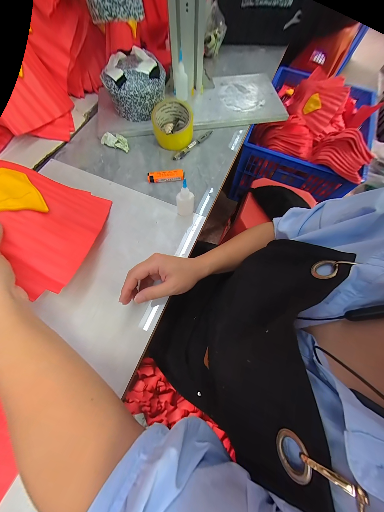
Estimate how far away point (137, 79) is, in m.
0.361
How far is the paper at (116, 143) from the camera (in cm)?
40.3
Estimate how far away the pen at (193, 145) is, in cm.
40.4
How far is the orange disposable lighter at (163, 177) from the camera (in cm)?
37.0
